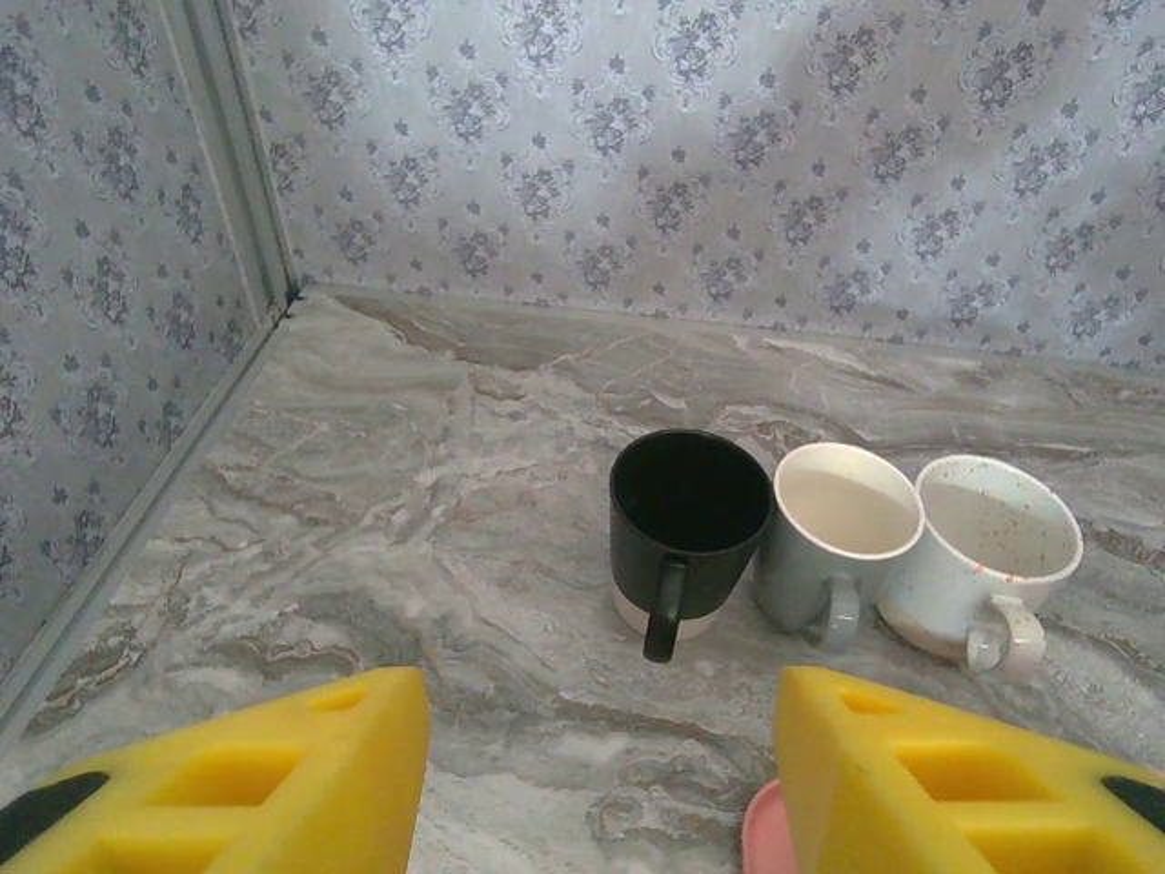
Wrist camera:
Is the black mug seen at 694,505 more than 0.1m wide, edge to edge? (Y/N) N
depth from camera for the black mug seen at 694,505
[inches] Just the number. 16.6
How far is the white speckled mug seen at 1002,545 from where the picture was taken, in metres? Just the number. 0.433
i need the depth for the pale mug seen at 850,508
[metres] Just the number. 0.410
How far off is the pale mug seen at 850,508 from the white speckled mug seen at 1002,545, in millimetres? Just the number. 108
